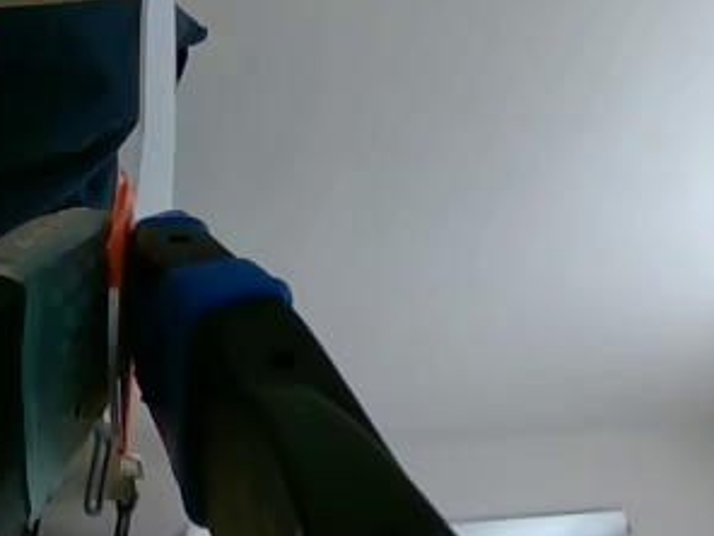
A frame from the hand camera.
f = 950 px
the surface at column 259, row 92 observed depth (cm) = 138.3
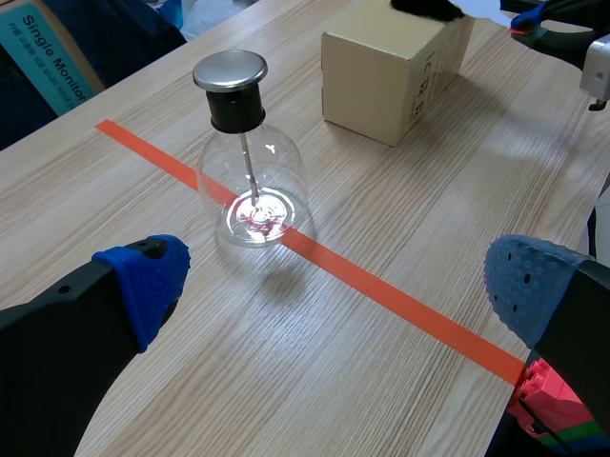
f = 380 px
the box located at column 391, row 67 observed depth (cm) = 34.8
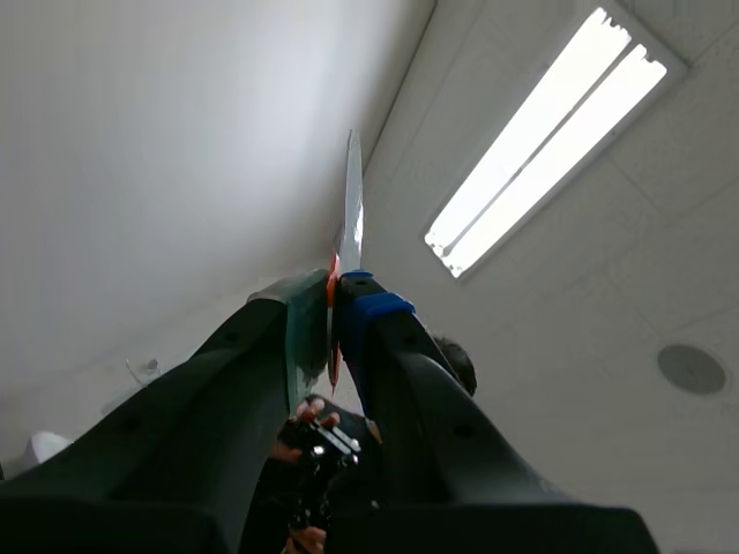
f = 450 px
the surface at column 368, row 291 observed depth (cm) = 11.2
